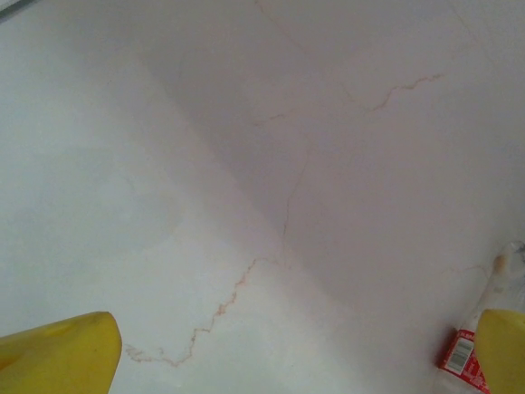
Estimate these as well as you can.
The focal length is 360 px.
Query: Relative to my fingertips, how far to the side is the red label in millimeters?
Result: right 158 millimeters
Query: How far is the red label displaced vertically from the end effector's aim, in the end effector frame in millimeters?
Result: down 216 millimeters
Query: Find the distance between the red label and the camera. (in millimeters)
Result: about 336 millimeters
